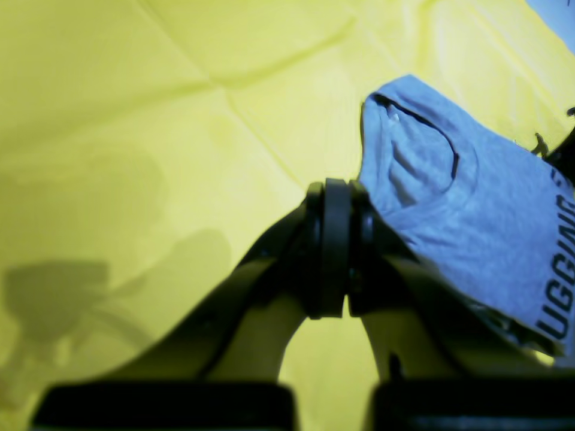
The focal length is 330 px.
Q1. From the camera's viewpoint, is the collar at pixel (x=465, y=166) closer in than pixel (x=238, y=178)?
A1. Nope.

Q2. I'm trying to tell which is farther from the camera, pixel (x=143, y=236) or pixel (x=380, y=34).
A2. Pixel (x=380, y=34).

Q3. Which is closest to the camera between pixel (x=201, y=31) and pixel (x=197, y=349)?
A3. Pixel (x=197, y=349).

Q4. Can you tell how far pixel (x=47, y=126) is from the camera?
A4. About 0.240 m.

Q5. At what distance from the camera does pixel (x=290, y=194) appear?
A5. About 0.273 m.

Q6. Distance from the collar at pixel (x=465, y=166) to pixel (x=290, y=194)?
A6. About 0.201 m.

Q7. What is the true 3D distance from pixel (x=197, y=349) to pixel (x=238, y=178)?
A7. About 0.215 m.

